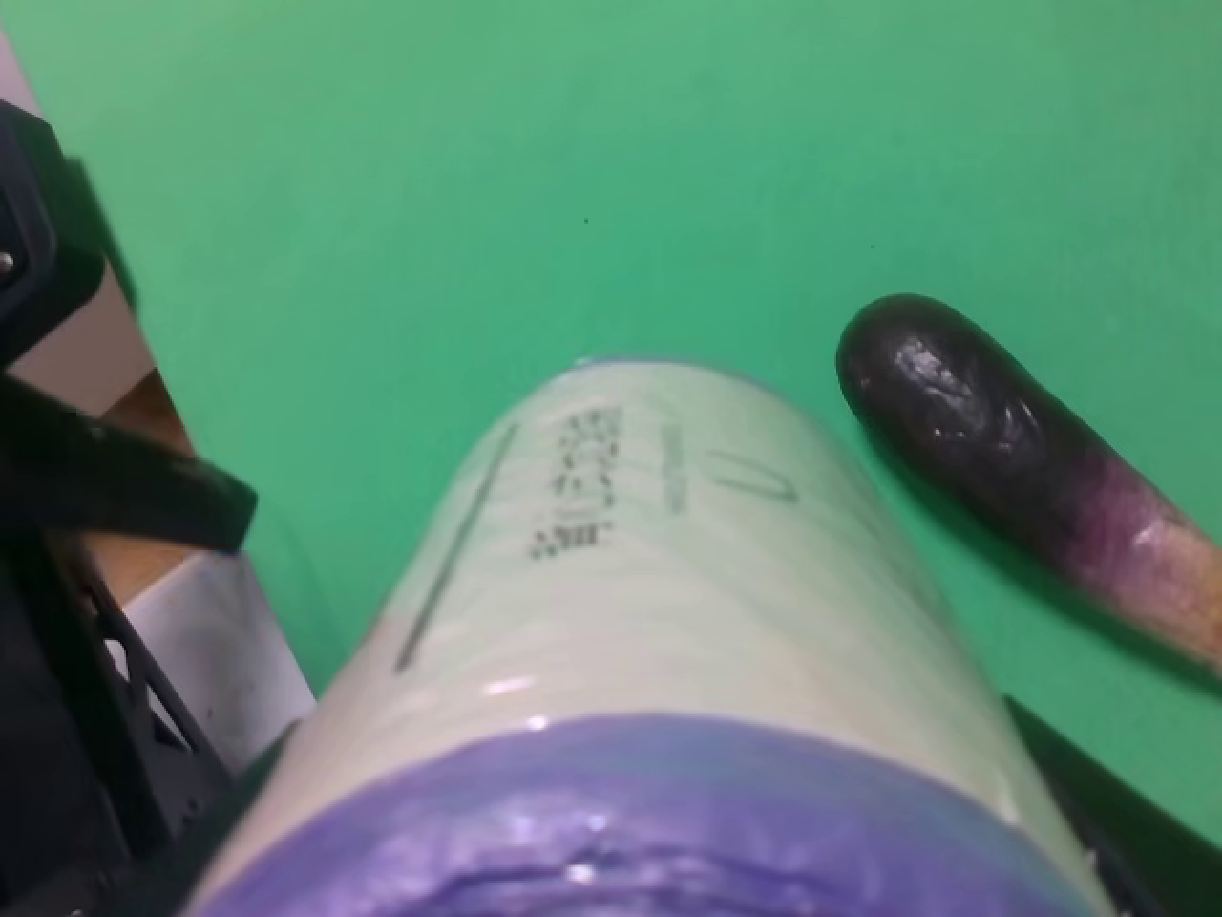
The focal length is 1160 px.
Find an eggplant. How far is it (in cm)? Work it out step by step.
Position in the image: (930, 383)
Endpoints: (1001, 536), (1092, 430)
Size in the image = sqrt((1092 - 1001)^2 + (536 - 430)^2) = 140 px
Physical size ≈ 3.8 cm
Distance = focal length * physical size / size in the image = 1160 * 3.8 / 140 = 31.5 cm
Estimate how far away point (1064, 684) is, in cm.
34.4
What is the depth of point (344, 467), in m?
0.449
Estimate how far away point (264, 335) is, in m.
0.470
